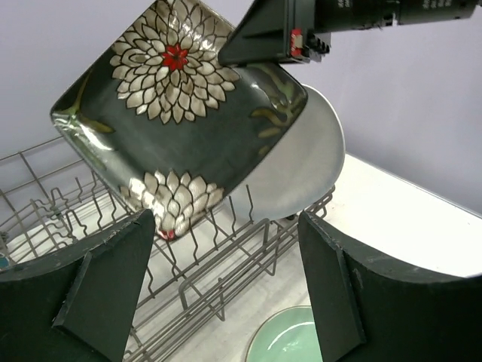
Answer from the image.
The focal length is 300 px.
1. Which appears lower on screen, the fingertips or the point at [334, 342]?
the point at [334, 342]
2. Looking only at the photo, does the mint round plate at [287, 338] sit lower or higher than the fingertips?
lower
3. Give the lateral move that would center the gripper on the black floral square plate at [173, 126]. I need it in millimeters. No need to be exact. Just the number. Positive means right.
-57
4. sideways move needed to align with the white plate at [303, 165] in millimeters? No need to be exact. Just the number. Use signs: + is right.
110
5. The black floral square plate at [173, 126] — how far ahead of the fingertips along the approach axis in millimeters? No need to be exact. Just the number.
148
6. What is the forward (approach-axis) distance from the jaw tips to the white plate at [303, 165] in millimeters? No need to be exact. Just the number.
231
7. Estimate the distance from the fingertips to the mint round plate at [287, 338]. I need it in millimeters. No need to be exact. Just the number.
374
